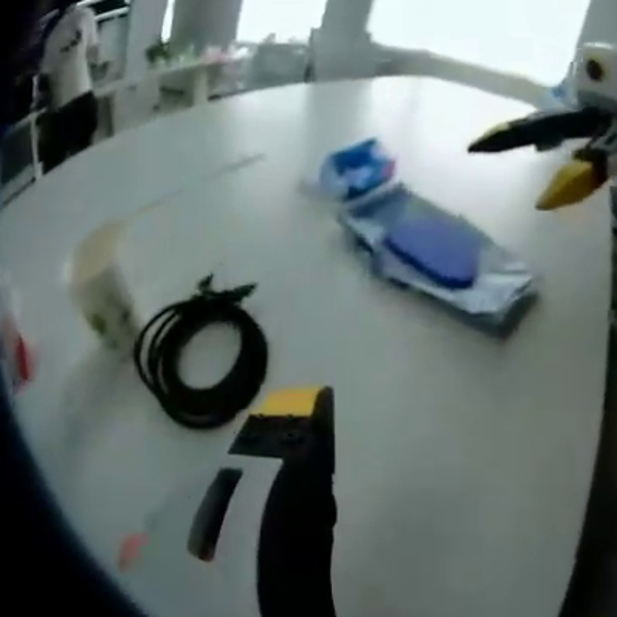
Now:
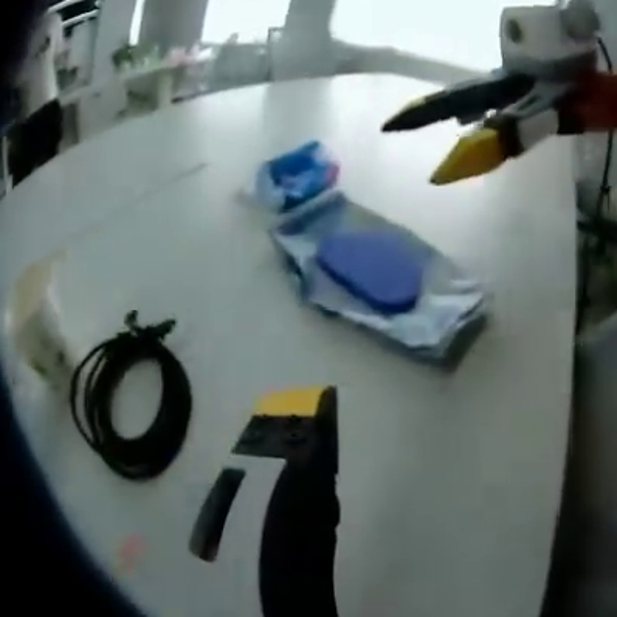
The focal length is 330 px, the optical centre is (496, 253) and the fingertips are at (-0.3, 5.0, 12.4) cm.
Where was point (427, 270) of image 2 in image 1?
[483, 254]
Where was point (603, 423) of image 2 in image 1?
out of view
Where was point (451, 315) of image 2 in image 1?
[507, 290]
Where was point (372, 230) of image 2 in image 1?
[433, 218]
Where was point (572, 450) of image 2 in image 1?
[606, 427]
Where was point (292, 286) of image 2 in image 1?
[363, 261]
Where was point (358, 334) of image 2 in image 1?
[426, 302]
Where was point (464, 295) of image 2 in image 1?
[516, 275]
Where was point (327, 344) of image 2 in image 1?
[396, 312]
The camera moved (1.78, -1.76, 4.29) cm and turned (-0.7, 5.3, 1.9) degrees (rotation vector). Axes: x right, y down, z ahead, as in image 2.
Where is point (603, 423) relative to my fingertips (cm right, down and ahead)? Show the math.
Same point in image 1: out of view, so can't triangulate
Depth: about 20.6 cm
Right of the camera: about 7.7 cm
Down from the camera: about 12.3 cm
Offset = (right, down, depth) - fingertips = (7.7, 12.3, 20.6) - (-0.3, 5.0, 12.4) = (8.0, 7.3, 8.2) cm
Would the fingertips close on that exact spot? no
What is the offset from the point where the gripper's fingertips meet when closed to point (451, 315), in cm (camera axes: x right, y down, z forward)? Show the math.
Same point in image 1: (507, 290)
Lens distortion: small
With the camera's turn undone = (507, 290) rotated by (0.7, -5.3, -1.9) degrees = (478, 286)
Parallax in y = 286 - 315 = -29 px
Pixels from centre = 286 - 253 = 33 px
Depth = (focal length * move down - pixels from centre * move ahead) / parallax = (330 * (-1.76) - 33 * 4.29) / (-29) = (-580.8 - 141.57) / (-29) = -722.37 / (-29) = 24.9 cm
Right of the camera: about -3.5 cm
Down from the camera: about 4.8 cm
Offset = (right, down, depth) - fingertips = (-3.5, 4.8, 24.9) - (-0.3, 5.0, 12.4) = (-3.2, -0.2, 12.5) cm
Would the fingertips close on that exact spot? no
